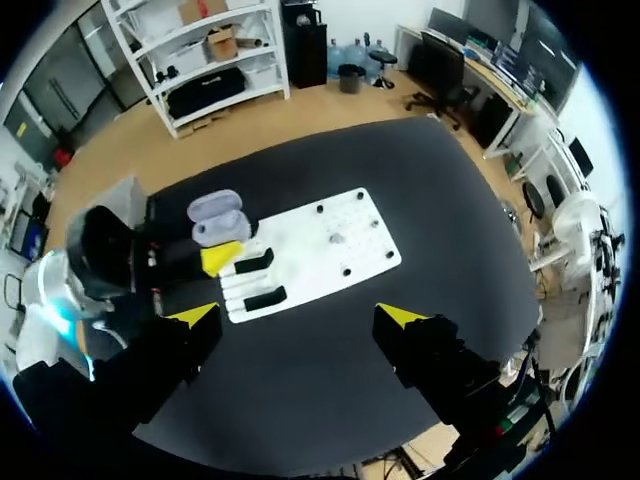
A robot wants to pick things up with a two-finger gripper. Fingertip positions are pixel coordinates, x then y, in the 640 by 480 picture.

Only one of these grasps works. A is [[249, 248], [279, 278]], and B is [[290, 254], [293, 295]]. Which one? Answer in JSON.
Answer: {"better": "A", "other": "misses"}

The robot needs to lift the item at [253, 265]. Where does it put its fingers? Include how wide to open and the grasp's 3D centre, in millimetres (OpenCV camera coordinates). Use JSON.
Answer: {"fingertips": [[254, 254], [260, 277]], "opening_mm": 40, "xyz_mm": [-79, 51, 330]}

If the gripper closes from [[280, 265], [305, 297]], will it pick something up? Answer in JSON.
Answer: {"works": false, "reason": "misses"}

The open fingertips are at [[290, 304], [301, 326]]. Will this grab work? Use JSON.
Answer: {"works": false, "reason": "misses"}

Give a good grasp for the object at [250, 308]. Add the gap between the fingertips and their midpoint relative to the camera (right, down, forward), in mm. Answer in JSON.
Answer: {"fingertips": [[263, 288], [273, 313]], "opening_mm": 43, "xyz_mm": [-59, 105, 314]}

